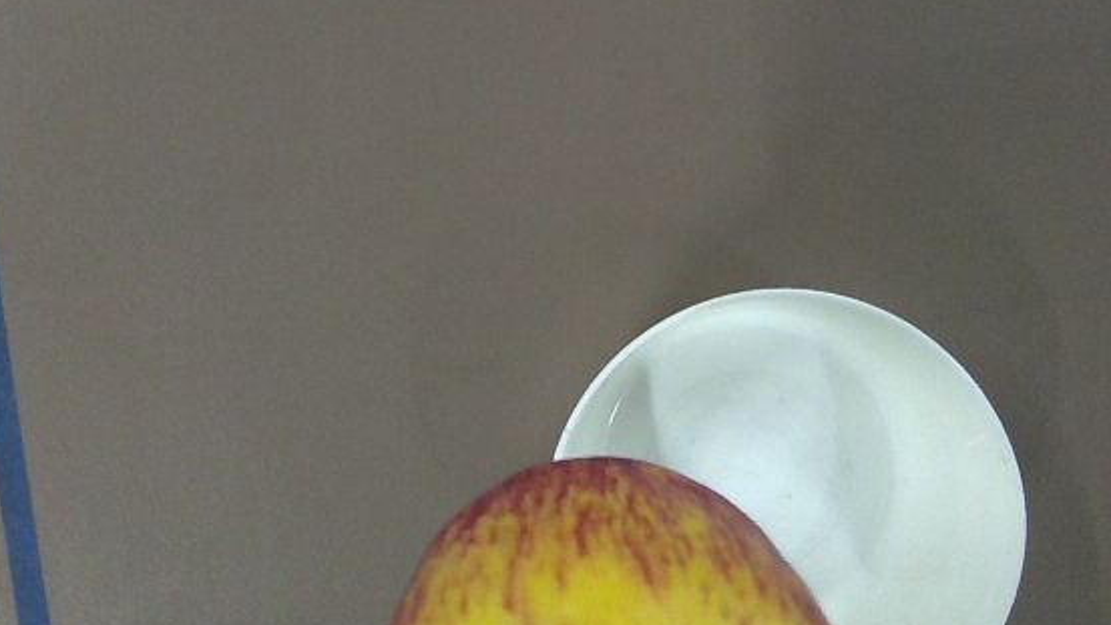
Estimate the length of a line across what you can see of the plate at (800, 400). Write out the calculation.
Physical size ≈ 12.0 cm
Opposite edges: (643, 333), (1019, 570)
Size in the image = √((1019 − 643)² + (570 − 333)²) = 444 px
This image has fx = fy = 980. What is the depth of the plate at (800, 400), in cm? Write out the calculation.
Depth = focal length × physical size ÷ size in the image = 980 × 12.0 ÷ 444 = 26.5 cm
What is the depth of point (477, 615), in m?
0.124
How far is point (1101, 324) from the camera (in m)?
0.296
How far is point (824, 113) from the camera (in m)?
0.303
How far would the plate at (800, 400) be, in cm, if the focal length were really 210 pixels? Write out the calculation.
Depth = focal length × physical size ÷ size in the image = 210 × 12.0 ÷ 444 = 5.7 cm
